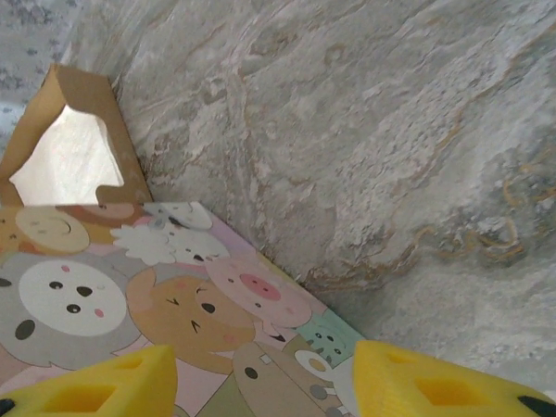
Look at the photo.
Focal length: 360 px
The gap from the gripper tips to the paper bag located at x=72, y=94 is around 336 millimetres.
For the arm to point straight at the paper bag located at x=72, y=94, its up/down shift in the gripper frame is 37 millimetres up.
